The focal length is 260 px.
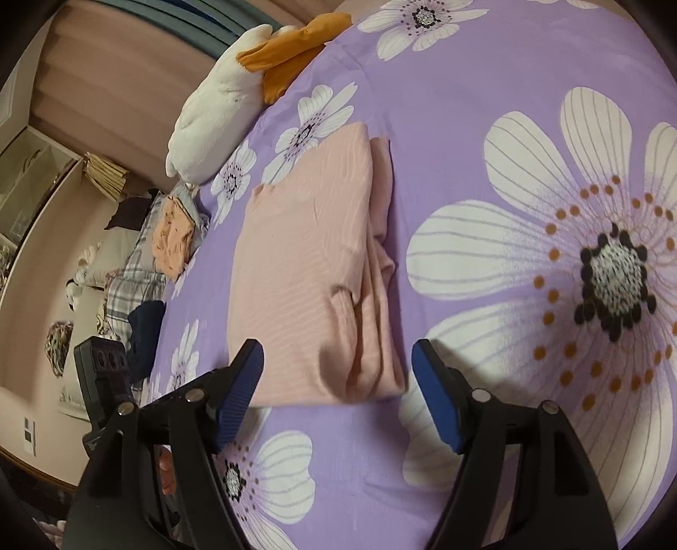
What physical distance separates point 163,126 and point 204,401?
176.9cm

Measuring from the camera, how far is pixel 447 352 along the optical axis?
11.6 cm

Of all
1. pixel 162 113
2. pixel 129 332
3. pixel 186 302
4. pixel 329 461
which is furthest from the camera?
pixel 162 113

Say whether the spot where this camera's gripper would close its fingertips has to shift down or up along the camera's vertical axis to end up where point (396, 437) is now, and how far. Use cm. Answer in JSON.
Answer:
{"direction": "down", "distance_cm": 4.8}

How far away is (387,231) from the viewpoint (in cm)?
17.8

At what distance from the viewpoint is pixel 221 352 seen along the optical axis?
0.990ft

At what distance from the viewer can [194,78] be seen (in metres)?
0.91

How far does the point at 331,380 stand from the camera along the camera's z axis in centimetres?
13.5

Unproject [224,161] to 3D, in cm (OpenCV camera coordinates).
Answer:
(-32.3, -32.1, 62.2)

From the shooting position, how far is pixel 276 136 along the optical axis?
19.94 inches

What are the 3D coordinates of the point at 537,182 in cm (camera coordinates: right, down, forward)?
(11.1, -5.3, 10.7)

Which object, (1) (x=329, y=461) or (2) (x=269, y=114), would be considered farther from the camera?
(2) (x=269, y=114)

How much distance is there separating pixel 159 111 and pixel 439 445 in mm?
1801

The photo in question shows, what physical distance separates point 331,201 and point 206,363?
300mm

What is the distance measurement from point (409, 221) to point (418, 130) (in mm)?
100

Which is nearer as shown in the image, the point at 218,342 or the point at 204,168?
the point at 218,342

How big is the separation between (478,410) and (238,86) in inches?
25.61

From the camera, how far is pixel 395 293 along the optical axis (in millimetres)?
153

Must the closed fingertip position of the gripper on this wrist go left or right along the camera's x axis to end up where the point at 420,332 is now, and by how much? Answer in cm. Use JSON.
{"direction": "right", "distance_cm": 4.2}

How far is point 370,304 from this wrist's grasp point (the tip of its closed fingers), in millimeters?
30

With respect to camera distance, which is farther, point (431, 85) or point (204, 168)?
point (204, 168)

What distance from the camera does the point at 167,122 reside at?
110.6cm

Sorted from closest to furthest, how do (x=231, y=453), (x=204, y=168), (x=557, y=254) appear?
(x=557, y=254) < (x=231, y=453) < (x=204, y=168)

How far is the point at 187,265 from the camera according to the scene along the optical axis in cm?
74.1

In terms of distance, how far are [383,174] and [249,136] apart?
0.51 meters

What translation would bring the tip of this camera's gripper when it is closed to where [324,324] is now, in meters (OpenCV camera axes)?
(-0.010, -0.008, 0.023)

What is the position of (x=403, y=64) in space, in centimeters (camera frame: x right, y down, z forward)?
(9.1, -30.6, 27.4)
